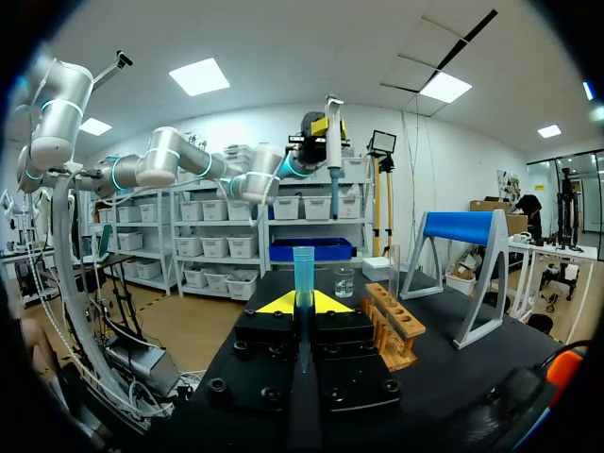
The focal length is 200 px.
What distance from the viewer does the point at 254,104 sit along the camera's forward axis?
2478mm

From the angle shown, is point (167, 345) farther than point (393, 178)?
No

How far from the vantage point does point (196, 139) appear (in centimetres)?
252.8

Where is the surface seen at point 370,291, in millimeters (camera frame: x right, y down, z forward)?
(152, 168, 434)

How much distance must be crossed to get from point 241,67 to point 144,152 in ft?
7.790

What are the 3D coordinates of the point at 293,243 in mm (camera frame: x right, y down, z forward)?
(-160, 287, 2422)

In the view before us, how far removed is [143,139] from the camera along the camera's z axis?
2.516 metres

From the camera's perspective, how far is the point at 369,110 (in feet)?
8.369

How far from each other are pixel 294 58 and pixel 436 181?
2.622 m

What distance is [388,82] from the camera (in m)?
1.889

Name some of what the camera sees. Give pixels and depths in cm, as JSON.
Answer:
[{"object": "slim blue tube", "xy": [302, 274], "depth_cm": 10.3}]

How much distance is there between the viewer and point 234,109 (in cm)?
253.1

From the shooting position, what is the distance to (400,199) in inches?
101.66

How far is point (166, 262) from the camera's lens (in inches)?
91.01

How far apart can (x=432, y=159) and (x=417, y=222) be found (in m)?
1.050

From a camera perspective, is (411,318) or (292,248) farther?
(292,248)

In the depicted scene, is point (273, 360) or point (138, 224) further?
point (138, 224)

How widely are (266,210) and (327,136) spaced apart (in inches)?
70.68
